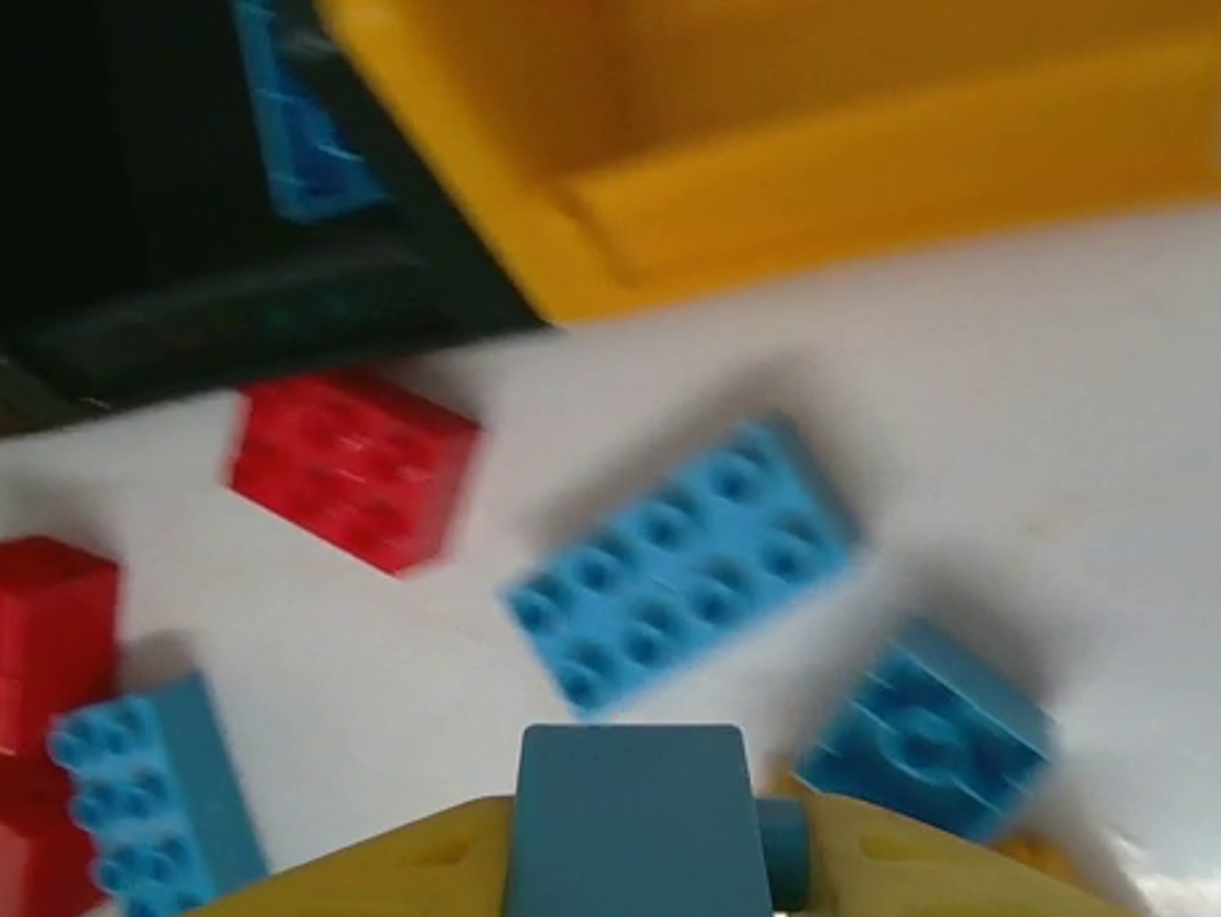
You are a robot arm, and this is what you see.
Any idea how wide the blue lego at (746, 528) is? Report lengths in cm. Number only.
3.0

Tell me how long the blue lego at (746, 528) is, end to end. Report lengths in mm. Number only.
65

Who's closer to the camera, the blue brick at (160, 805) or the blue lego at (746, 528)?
blue lego

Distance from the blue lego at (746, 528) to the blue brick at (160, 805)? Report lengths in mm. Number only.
159

